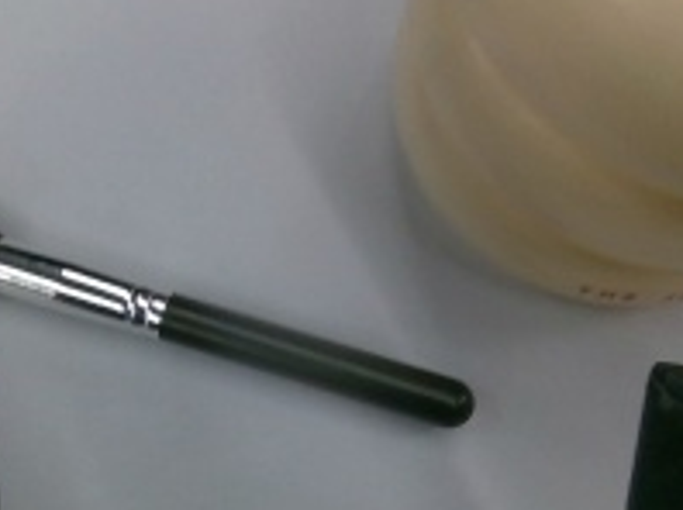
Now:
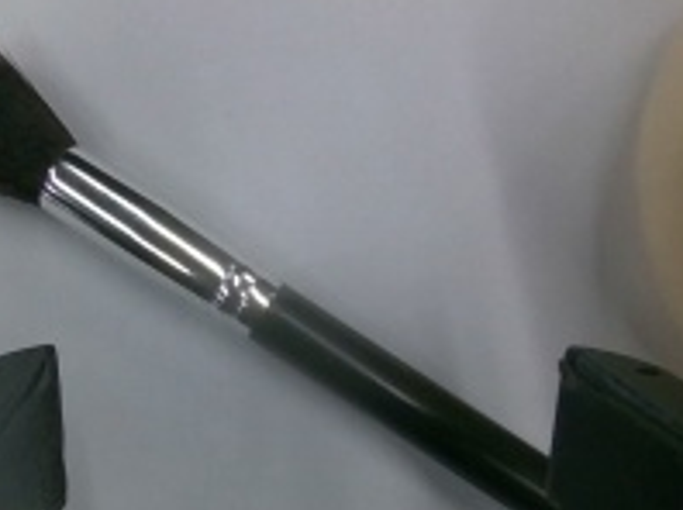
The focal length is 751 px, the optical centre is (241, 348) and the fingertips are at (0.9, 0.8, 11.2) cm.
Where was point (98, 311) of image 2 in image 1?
[48, 353]
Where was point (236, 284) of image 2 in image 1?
[139, 301]
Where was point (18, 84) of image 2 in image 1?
out of view
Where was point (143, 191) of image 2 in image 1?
[61, 257]
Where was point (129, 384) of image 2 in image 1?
[84, 401]
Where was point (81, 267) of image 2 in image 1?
[30, 325]
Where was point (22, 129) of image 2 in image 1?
out of view
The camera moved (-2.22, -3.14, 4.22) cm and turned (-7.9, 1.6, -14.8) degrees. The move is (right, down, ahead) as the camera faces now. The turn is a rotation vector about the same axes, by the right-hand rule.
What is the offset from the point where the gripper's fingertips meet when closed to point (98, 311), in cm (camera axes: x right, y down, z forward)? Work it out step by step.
Same point in image 1: (48, 353)
Lens distortion: small
With the camera's turn undone = (48, 353) rotated by (7.9, -1.6, 14.8) degrees = (42, 196)
Parallax in y = 196 - 311 = -115 px
Pixels from centre = 196 - 348 = -152 px
Depth = (focal length × move down - pixels from centre × move ahead) / parallax = (751 × (-3.14) - (-152) × 4.22) / (-115) = (-2358.14 - (-641.44)) / (-115) = -1716.7 / (-115) = 14.9 cm
Right of the camera = (x - centre x) × depth / focal length = (98 - 241) × 14.9 / 751 = -2.8 cm
Down from the camera = (y - centre y) × depth / focal length = (311 - 348) × 14.9 / 751 = -0.7 cm
From the fingertips = (right, down, depth) - fingertips = (-2.8, -0.7, 14.9) - (0.9, 0.8, 11.2) = (-3.7, -1.5, 3.7) cm
Is that point where the fingertips would close? no
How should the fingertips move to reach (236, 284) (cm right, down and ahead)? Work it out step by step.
Same point in image 1: (139, 301)
Lens distortion: small
With the camera's turn undone = (139, 301) rotated by (7.9, -1.6, 14.8) degrees = (145, 168)
Parallax in y = 168 - 284 = -116 px
Pixels from centre = 168 - 348 = -180 px
Depth = (focal length × move down - pixels from centre × move ahead) / parallax = (751 × (-3.14) - (-180) × 4.22) / (-116) = (-2358.14 - (-759.6)) / (-116) = -1598.54 / (-116) = 13.8 cm
Right of the camera = (x - centre x) × depth / focal length = (236 - 241) × 13.8 / 751 = -0.1 cm
Down from the camera = (y - centre y) × depth / focal length = (284 - 348) × 13.8 / 751 = -1.2 cm
From the fingertips = (right, down, depth) - fingertips = (-0.1, -1.2, 13.8) - (0.9, 0.8, 11.2) = (-1.0, -2.0, 2.6) cm
Is that point where the fingertips would close? no
